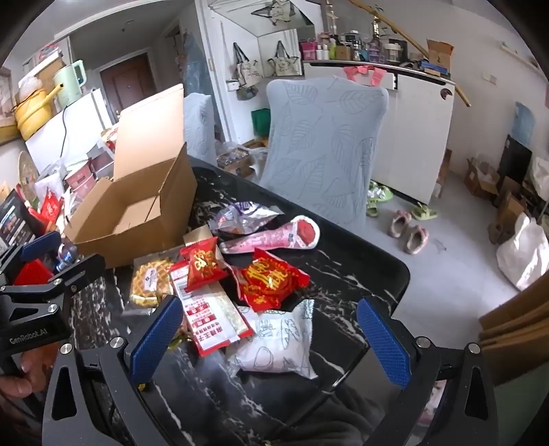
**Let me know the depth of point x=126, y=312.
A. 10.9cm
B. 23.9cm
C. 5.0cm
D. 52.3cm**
B

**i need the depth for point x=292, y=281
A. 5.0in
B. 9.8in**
B

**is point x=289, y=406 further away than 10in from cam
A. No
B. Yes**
A

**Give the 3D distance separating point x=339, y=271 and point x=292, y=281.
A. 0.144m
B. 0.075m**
B

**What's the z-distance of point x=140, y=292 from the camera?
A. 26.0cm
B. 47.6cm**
A

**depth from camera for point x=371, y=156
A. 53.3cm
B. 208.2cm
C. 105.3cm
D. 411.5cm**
A

